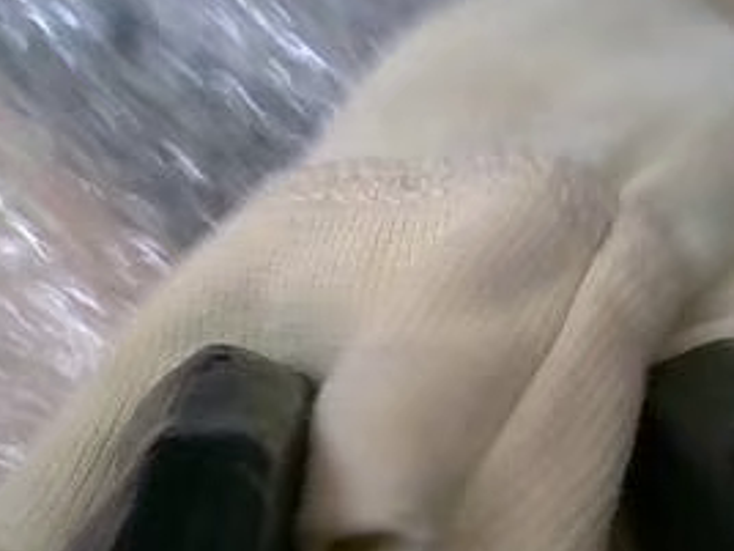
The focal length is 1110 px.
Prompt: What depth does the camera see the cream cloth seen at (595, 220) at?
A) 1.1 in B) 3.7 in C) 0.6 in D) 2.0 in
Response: B)

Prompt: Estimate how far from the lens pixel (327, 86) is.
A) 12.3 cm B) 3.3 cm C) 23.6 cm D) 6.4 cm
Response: A)

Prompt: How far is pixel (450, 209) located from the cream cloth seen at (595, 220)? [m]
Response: 0.012 m.

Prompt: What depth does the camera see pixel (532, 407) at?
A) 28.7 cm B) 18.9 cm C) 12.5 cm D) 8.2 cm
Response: D)

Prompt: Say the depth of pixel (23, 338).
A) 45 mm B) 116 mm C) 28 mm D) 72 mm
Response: B)

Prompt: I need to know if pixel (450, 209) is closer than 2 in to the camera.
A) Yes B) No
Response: B)

